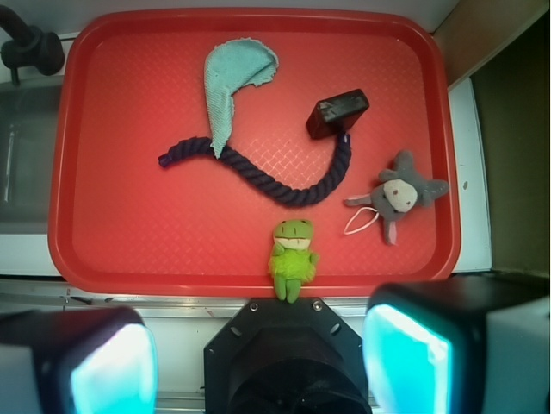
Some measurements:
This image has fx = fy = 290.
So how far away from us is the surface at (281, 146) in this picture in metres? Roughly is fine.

0.30 metres

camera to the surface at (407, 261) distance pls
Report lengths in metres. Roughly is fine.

0.29 metres

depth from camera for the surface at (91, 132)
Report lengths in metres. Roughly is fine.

0.30 metres

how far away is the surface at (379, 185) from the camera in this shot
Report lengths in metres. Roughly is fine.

0.28 metres

